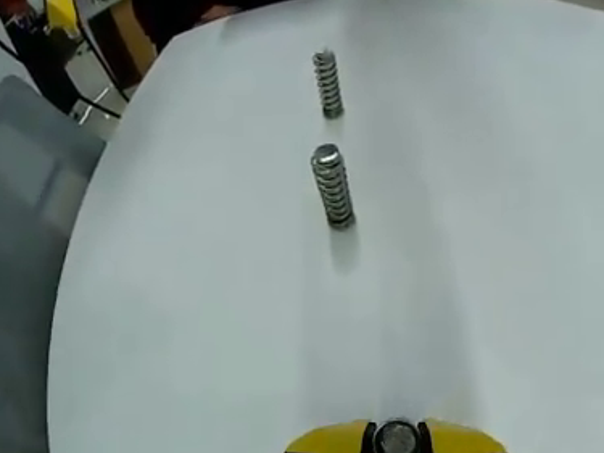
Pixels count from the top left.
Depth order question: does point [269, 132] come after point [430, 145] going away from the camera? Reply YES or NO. YES
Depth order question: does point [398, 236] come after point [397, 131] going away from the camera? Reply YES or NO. NO
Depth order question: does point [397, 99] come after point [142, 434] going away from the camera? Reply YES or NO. YES
